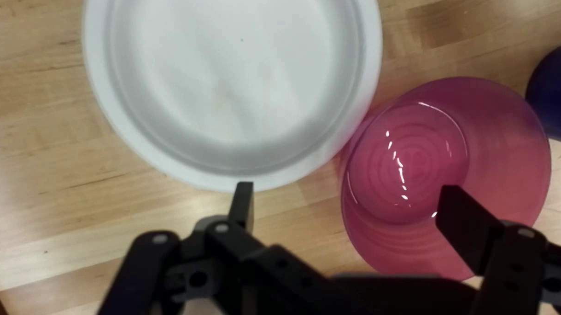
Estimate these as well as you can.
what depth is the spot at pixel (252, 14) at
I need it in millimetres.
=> About 191 mm
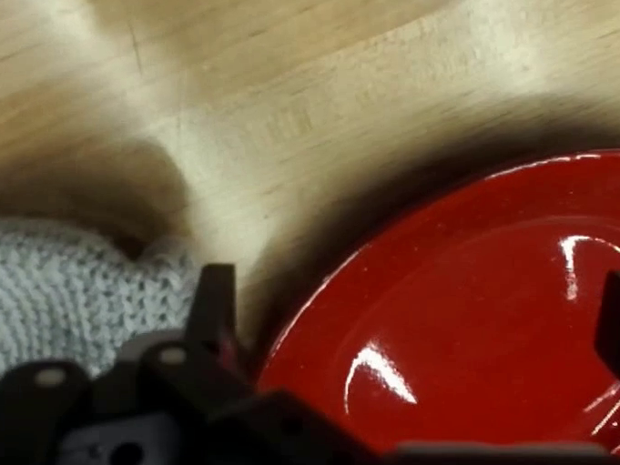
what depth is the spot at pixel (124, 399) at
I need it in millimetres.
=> About 110 mm
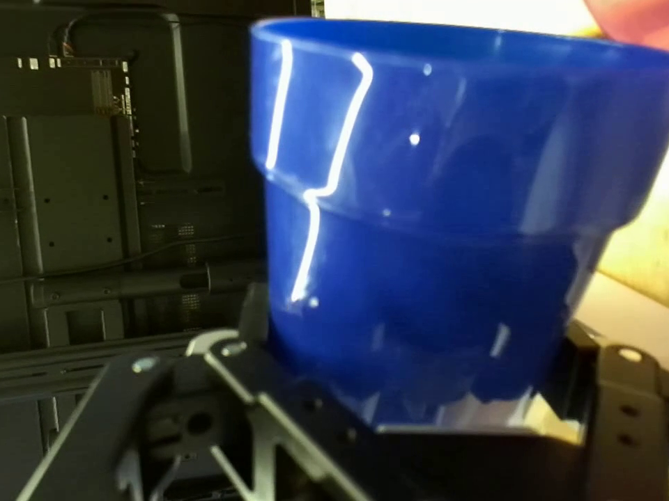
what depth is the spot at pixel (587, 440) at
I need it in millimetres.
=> About 87 mm
